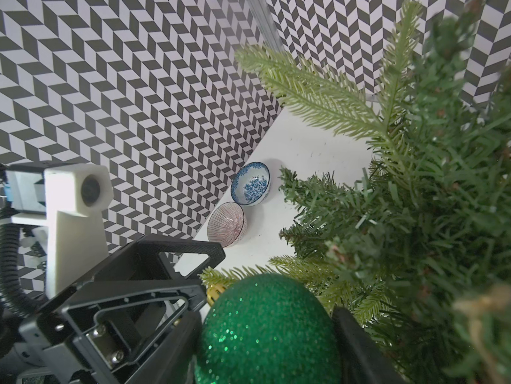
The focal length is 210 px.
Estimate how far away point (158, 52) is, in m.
0.49
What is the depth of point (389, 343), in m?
0.11
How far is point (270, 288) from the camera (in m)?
0.08
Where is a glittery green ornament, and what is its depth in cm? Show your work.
Pixel: (267, 328)
Edges: (202, 328), (333, 328)
Apparent size = 333 - 202 = 131 px
Real size: about 4.6 cm
Distance = focal length * real size / apparent size = 210 * 4.6 / 131 = 7.4 cm
